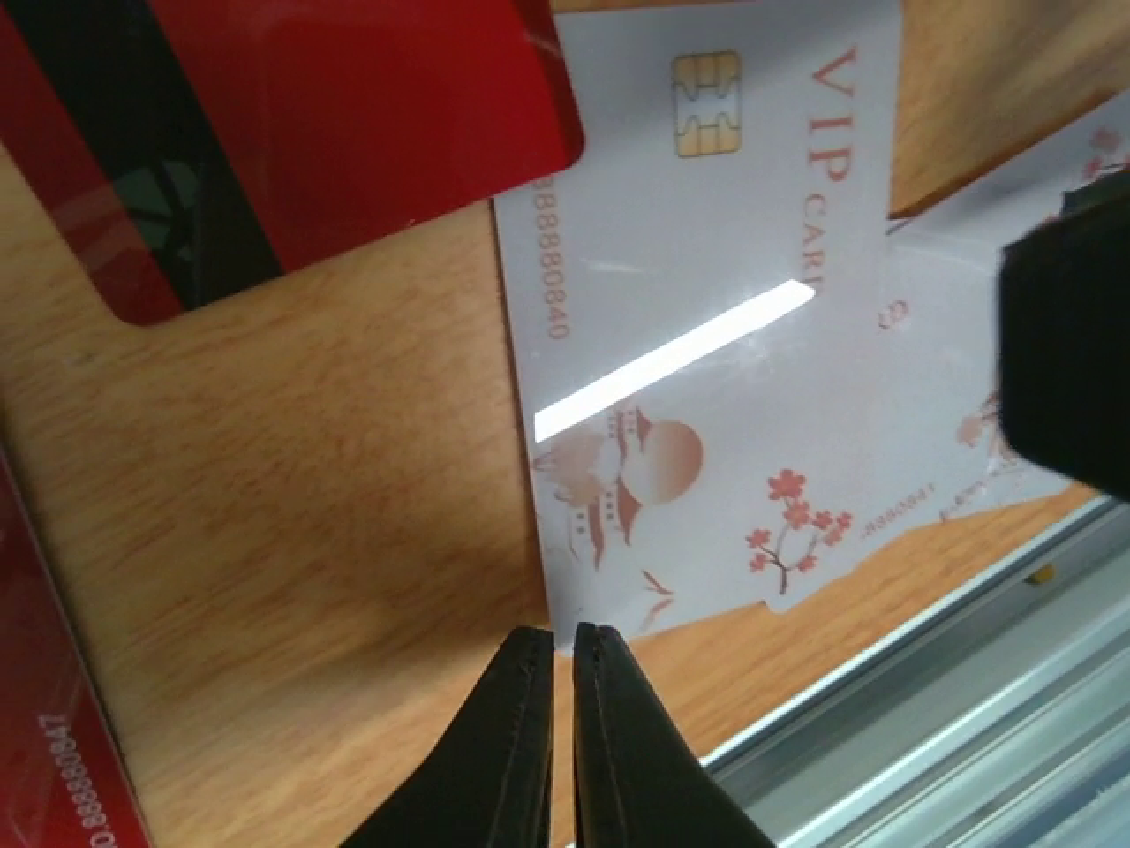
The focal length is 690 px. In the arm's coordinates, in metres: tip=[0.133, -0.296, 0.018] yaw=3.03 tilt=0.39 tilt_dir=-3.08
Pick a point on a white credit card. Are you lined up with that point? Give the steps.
White credit card: pixel (696, 269)
Where the gripper would land: (542, 625)
Error right in the image ≈ 0.021 m
Error up in the image ≈ 0.052 m
Image right, in the arm's axes = (cos(yaw), sin(yaw)) = (cos(3.03), sin(3.03)) = (-0.994, 0.111)
Image up, in the arm's axes = (-sin(yaw), cos(yaw)) = (-0.111, -0.994)
Move = error right · image right + error up · image up = 0.021 · (-0.994, 0.111) + 0.052 · (-0.111, -0.994) = (-0.027, -0.049) m
Goal = tip + move = (0.133, -0.296) + (-0.027, -0.049) = (0.106, -0.345) m
Distance to move = √((-0.027)² + (-0.049)²) = 0.056 m
Lined up (within 0.02 m)? 0.056 ≥ 0.02, so no
